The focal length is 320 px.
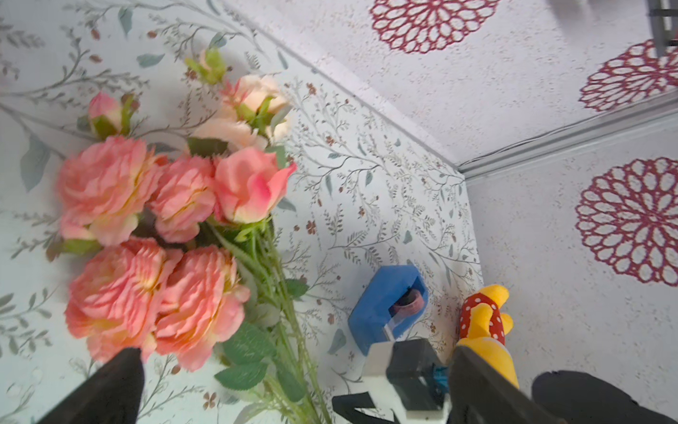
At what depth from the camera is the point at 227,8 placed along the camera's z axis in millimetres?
356

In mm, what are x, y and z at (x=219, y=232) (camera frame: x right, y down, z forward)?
(-95, 14, 245)

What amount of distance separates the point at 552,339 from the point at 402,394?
60.4cm

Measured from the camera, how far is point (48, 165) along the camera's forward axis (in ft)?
0.673

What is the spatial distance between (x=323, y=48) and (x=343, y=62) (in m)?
0.043

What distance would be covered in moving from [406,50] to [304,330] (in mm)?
400

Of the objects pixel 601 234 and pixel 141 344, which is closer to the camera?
pixel 141 344

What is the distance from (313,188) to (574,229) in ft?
1.915

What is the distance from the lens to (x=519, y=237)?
75.8 centimetres

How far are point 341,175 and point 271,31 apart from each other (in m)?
0.201

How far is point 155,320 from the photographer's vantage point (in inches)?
7.60

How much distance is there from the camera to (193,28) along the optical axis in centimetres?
31.4

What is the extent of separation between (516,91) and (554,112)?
11.7 cm

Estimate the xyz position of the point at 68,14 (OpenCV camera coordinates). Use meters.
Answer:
(-0.224, -0.153, 0.230)

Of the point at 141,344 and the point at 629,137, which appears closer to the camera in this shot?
the point at 141,344

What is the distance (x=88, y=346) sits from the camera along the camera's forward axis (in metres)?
0.193

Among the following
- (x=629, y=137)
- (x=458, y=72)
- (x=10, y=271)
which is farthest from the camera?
(x=629, y=137)

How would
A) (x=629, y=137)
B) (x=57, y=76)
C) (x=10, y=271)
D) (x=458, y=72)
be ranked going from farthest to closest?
(x=629, y=137), (x=458, y=72), (x=57, y=76), (x=10, y=271)

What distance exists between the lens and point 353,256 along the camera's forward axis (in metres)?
0.417

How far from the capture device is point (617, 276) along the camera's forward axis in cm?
64.6

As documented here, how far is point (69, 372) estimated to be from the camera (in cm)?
19.7

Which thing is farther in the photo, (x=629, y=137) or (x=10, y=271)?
(x=629, y=137)

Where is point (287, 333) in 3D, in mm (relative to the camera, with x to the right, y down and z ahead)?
(-47, 98, 287)
